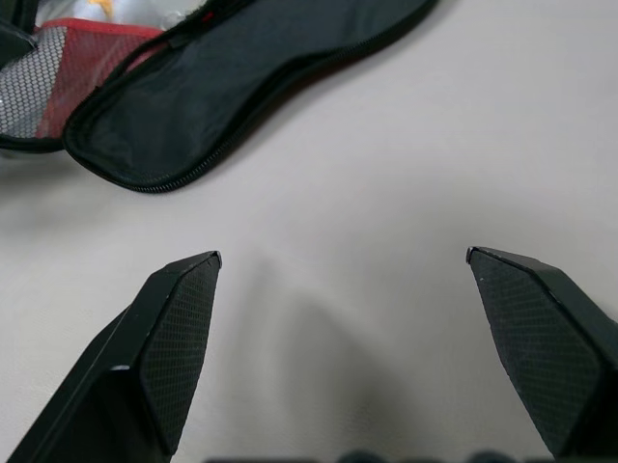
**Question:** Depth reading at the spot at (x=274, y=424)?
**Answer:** 10.8cm

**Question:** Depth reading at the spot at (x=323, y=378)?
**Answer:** 11.3cm

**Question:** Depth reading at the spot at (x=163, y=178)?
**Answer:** 18.2cm

